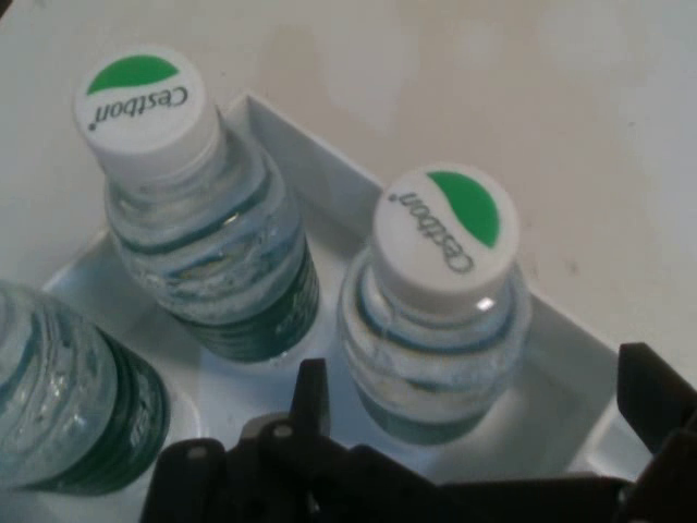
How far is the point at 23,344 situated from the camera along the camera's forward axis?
184 mm

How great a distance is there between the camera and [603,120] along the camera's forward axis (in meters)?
0.374

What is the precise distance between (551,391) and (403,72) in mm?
201

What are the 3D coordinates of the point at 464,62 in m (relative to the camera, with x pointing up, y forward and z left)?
(0.118, 0.393, -0.068)

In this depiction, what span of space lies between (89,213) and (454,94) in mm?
217

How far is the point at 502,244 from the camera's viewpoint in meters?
0.152

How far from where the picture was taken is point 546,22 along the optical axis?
40.1 centimetres

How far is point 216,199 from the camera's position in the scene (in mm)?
186

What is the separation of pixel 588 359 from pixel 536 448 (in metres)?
0.058

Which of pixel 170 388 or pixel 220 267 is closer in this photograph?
pixel 220 267

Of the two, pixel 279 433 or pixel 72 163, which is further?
pixel 72 163

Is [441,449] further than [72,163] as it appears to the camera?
No

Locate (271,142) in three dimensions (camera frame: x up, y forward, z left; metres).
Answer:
(0.059, 0.327, 0.038)

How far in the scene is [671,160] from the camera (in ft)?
1.191

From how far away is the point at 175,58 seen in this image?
0.164 meters

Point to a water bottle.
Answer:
[442,316]

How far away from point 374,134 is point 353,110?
0.020m

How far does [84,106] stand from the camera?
0.157 meters
